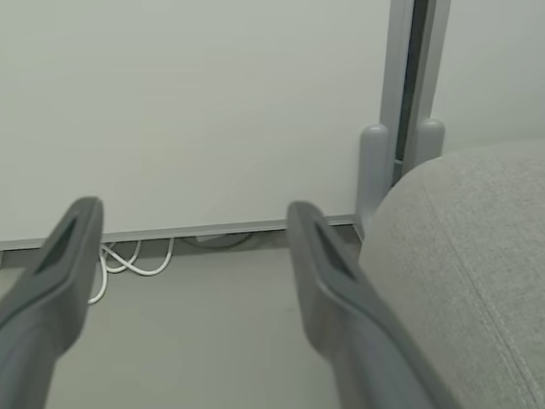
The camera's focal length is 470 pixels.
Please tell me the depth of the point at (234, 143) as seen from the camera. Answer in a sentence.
Looking through the camera, the point at (234, 143) is about 701 mm away.
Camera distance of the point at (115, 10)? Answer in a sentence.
Relative to the camera, the point at (115, 10) sits at a depth of 569 mm.
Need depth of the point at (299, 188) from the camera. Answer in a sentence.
The distance between the lens and the point at (299, 188) is 762 mm.
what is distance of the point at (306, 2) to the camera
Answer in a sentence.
The camera sees the point at (306, 2) at a depth of 597 mm.
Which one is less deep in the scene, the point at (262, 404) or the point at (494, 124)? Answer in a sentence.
In the depth comparison of the point at (262, 404) and the point at (494, 124), the closer one is the point at (262, 404).
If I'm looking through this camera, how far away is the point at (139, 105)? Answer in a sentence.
The range from the camera to the point at (139, 105) is 647 mm.
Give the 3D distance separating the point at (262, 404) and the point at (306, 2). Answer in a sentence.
The vector from the point at (262, 404) to the point at (306, 2) has a length of 519 mm.
